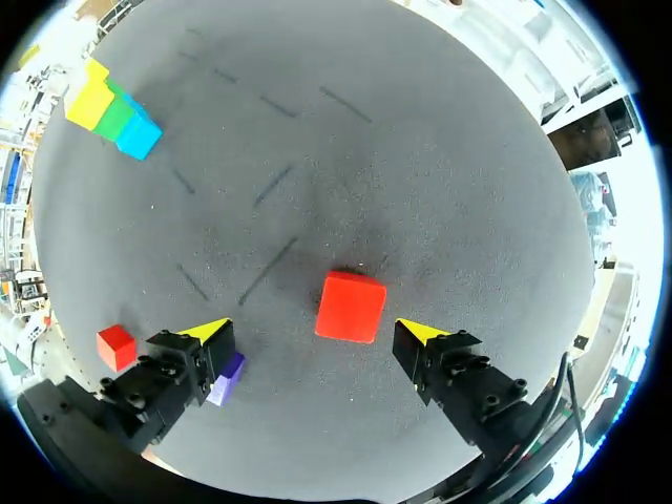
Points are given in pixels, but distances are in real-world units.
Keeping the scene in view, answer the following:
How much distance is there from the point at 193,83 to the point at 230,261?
0.165 meters

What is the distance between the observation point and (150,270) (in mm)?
136

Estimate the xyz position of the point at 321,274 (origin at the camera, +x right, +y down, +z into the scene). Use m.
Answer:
(0.000, 0.018, 0.133)

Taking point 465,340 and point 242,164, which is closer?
point 465,340

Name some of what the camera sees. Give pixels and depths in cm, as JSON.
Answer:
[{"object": "purple cube", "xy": [226, 379], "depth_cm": 10.5}, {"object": "red cube", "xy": [352, 307], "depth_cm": 10.1}]

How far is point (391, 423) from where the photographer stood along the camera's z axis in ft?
0.436

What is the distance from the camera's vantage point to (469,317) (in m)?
0.130

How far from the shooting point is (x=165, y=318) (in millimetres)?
136

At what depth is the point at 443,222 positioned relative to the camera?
130mm

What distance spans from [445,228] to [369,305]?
0.253ft

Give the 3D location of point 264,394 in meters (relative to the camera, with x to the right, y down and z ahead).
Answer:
(-0.044, 0.112, 0.135)

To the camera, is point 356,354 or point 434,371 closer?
point 434,371

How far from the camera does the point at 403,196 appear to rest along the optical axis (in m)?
0.131

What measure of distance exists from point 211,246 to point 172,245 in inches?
1.40

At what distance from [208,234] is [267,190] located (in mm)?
50

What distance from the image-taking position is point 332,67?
0.130m

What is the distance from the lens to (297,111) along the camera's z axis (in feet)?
0.432
